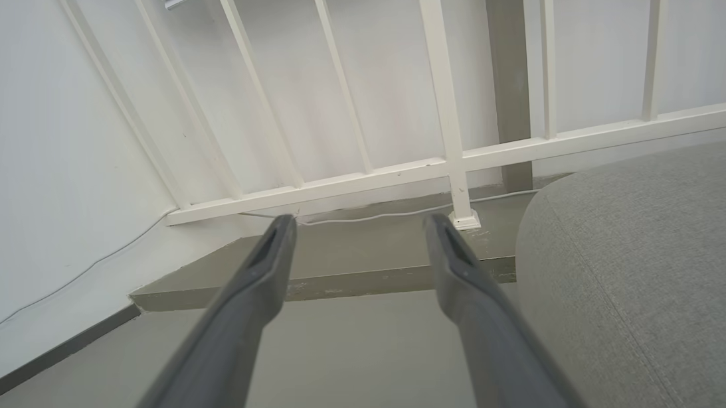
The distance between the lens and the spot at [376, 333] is 67.9 centimeters.
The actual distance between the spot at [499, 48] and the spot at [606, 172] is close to 49.6 centimeters.
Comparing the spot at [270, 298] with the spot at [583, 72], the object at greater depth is the spot at [583, 72].
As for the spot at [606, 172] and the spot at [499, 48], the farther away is the spot at [499, 48].
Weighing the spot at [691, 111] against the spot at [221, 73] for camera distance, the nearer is the spot at [691, 111].
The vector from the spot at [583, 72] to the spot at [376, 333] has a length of 76.3 centimeters.
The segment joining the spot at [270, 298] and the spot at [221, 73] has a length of 103.0 centimeters.
